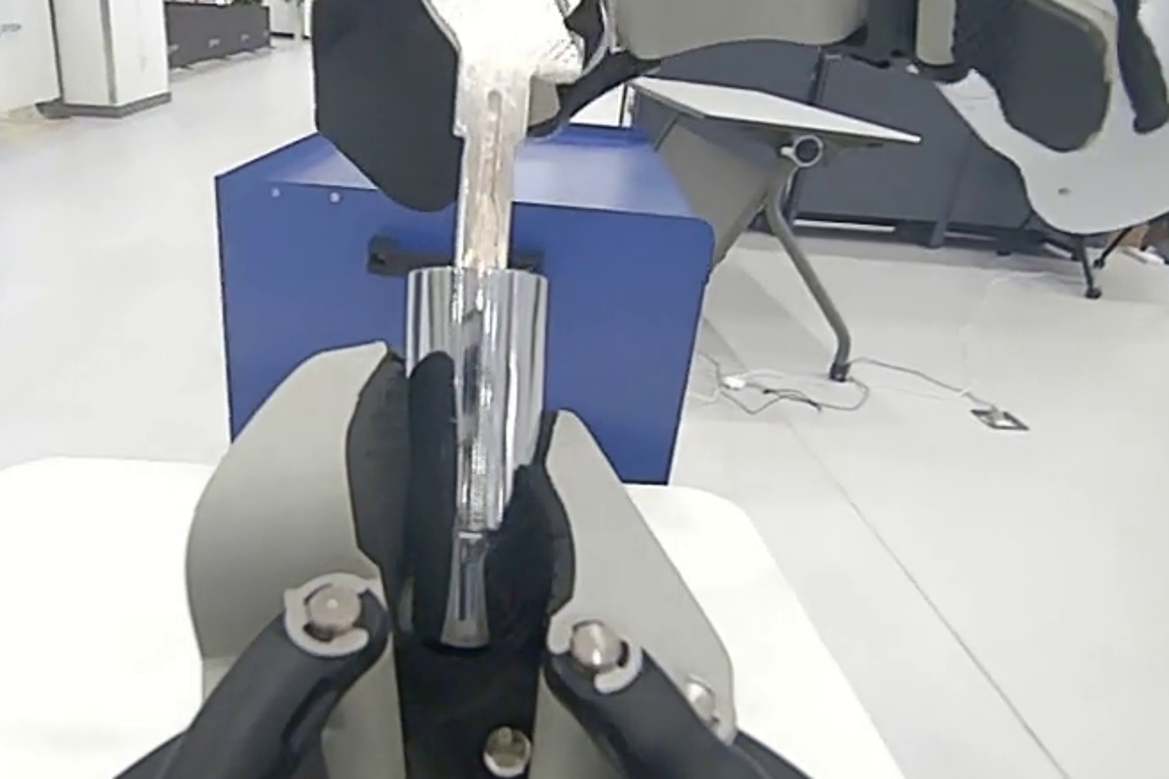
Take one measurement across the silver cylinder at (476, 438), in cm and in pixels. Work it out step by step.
Real span ~ 5.0 cm
Endpoints: (476, 270), (476, 644)
Span in the image = 644 - 270 = 374 px
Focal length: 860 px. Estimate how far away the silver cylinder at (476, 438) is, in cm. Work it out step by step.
Distance = focal length * real span / span in the image = 860 * 5.0 / 374 = 11.5 cm
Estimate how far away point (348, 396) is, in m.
0.111
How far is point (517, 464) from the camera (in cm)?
11.5
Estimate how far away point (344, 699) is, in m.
0.086
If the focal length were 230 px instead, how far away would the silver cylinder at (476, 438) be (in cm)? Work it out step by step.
Distance = focal length * real span / span in the image = 230 * 5.0 / 374 = 3.1 cm
